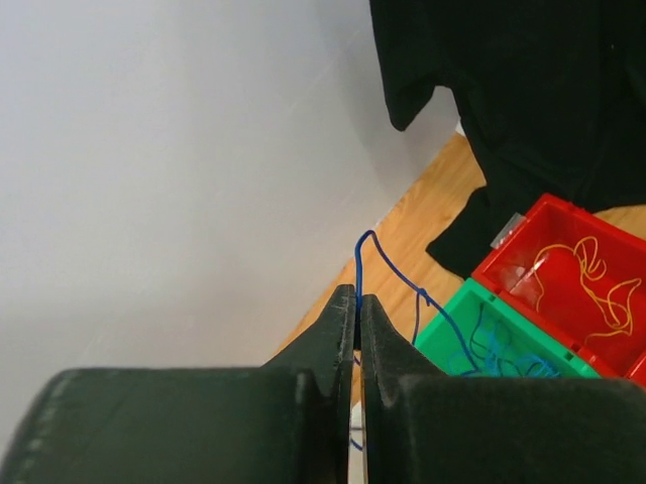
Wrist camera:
For this image, is the camera closer to the glossy red plastic bin or not, when compared with point (124, 403)? (yes/no)
Answer:
No
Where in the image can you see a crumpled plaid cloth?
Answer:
I can't see the crumpled plaid cloth here.
